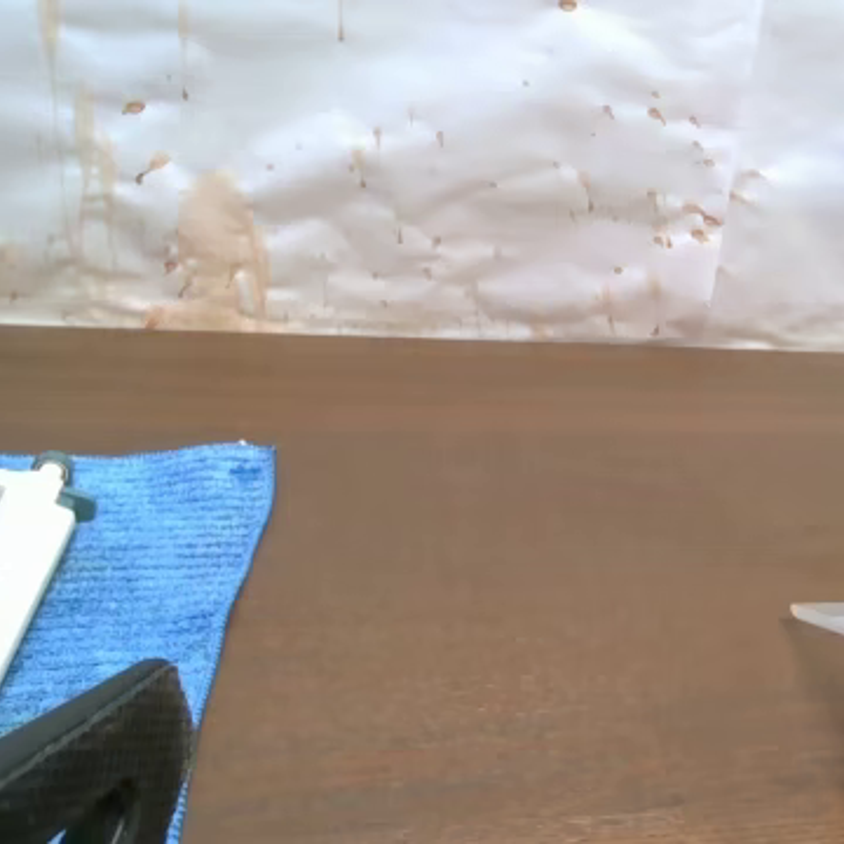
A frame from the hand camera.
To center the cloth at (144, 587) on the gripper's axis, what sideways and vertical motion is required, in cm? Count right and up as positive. (-19.1, -14.4)
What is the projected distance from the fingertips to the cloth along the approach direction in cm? 19.1
